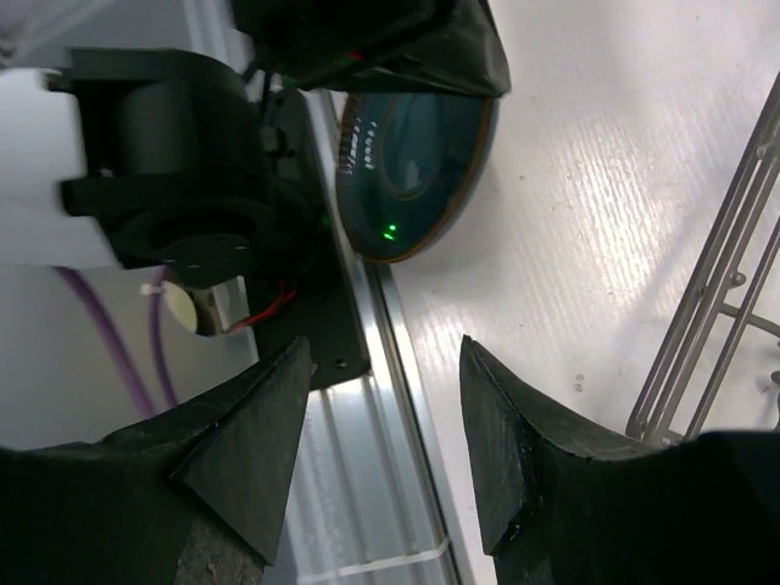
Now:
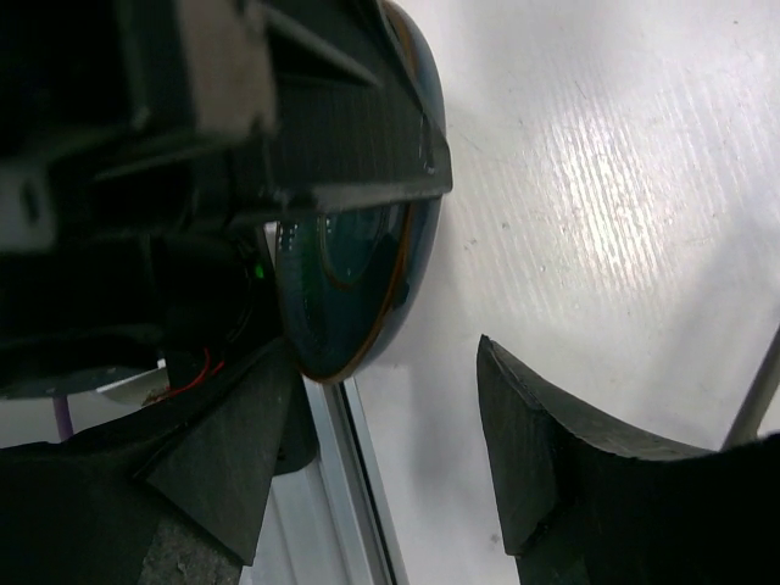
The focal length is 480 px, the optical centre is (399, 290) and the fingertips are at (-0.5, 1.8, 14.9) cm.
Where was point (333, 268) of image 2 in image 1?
[391, 184]
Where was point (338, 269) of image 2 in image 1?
[396, 184]
